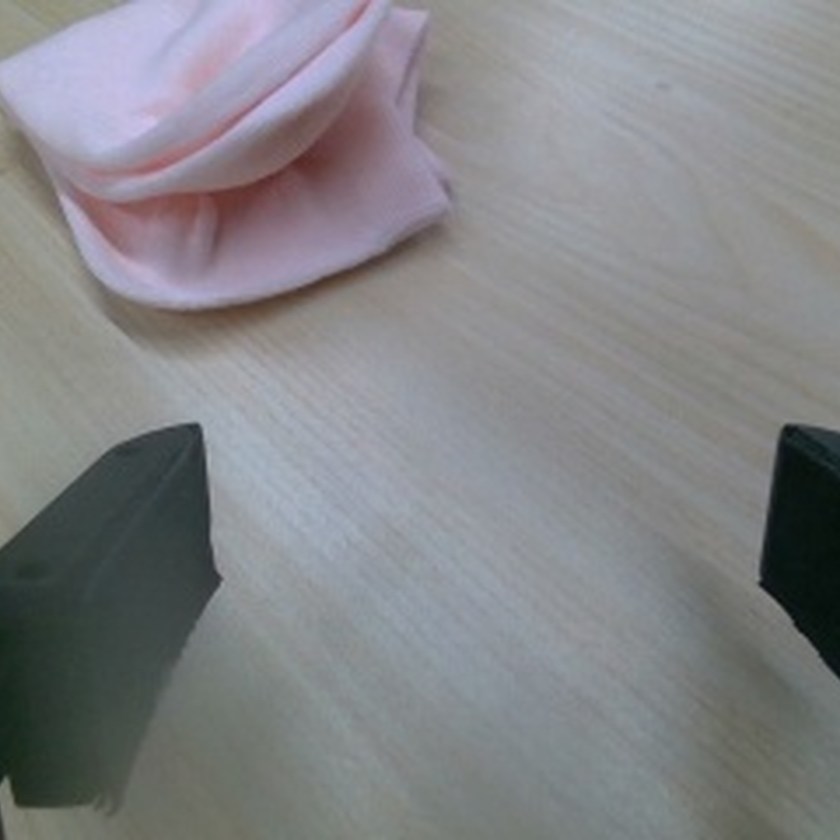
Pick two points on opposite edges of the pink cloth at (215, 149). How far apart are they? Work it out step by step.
Actual size ≈ 7.8 cm
Edges: (47, 169), (412, 126)
Apparent size = √((412 − 47)² + (169 − 126)²) = 368 px
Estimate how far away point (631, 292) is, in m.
0.150
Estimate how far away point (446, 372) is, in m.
0.141
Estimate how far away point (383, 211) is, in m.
0.159
